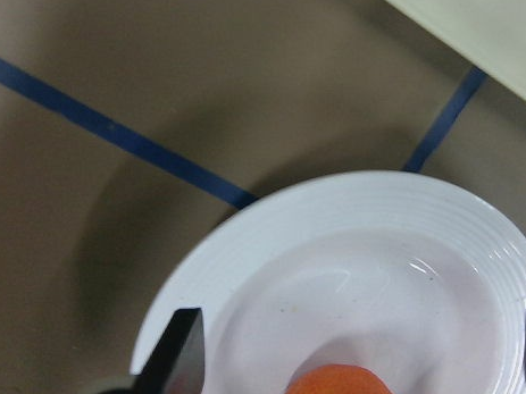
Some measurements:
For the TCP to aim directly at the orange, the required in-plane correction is 1 cm left and 8 cm down.
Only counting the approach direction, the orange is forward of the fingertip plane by 10 cm.
